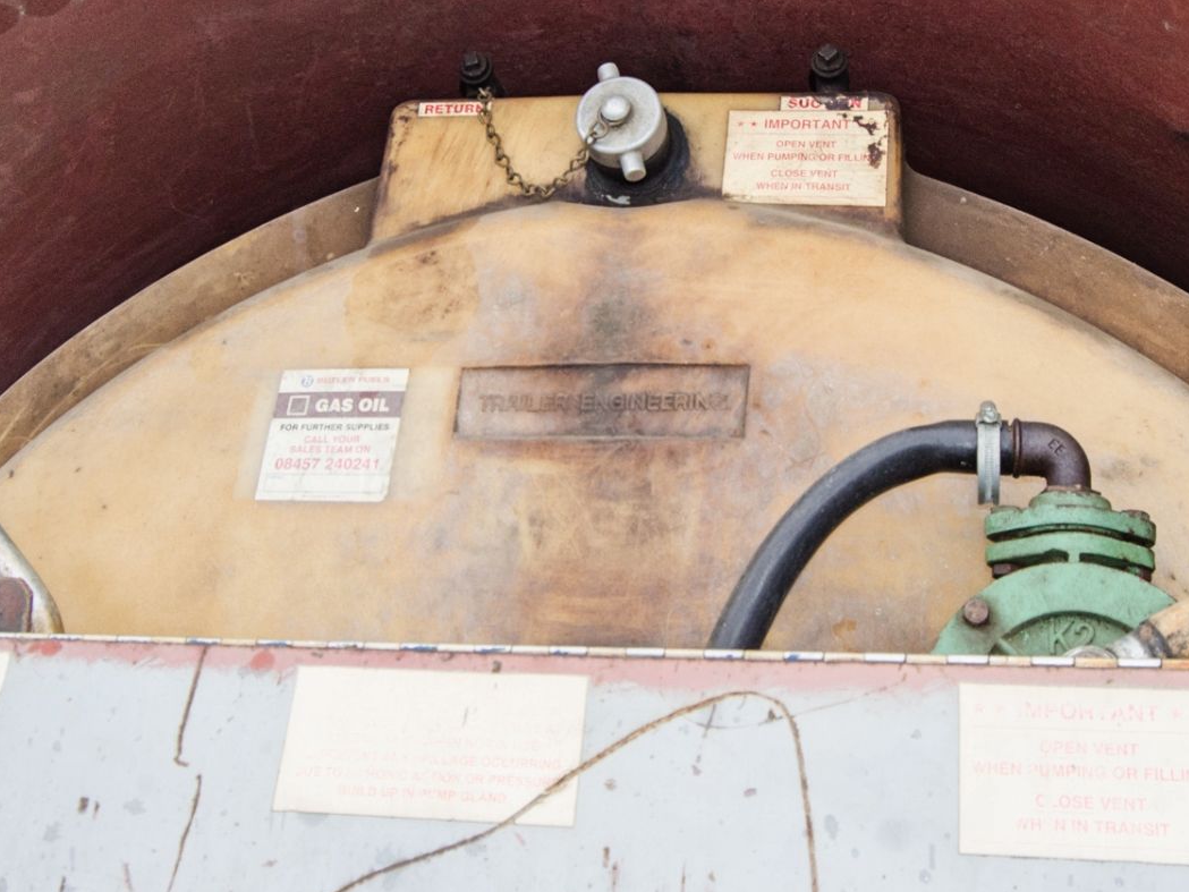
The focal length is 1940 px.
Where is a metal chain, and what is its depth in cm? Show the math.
Position in the image: (507, 162)
Edge pixels: (485, 134), (576, 172)
Apparent size = √((576 − 485)² + (172 − 134)²) = 99 px
Physical size ≈ 8.1 cm
Distance from the camera = focal length × physical size ÷ apparent size = 1940 × 8.1 ÷ 99 = 158.7 cm
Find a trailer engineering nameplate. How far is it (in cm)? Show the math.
Position in the image: (604, 401)
Edge pixels: (459, 404), (746, 399)
Apparent size = √((746 − 459)² + (404 − 399)²) = 287 px
Physical size ≈ 21.4 cm
Distance from the camera = focal length × physical size ÷ apparent size = 1940 × 21.4 ÷ 287 = 144.7 cm
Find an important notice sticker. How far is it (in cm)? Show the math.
Position in the image: (432, 742)
Edge pixels: (287, 747), (580, 740)
Apparent size = √((580 − 287)² + (747 − 740)²) = 293 px
Physical size ≈ 14.8 cm
Distance from the camera = focal length × physical size ÷ apparent size = 1940 × 14.8 ÷ 293 = 98.0 cm
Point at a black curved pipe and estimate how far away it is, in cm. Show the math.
Position in the image: (881, 480)
Edge pixels: (711, 636), (1051, 423)
Apparent size = √((1051 − 711)² + (636 − 423)²) = 401 px
Physical size ≈ 27.1 cm
Distance from the camera = focal length × physical size ÷ apparent size = 1940 × 27.1 ÷ 401 = 131.1 cm
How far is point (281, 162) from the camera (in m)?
1.716
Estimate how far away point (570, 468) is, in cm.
142.1
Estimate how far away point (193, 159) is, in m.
1.651
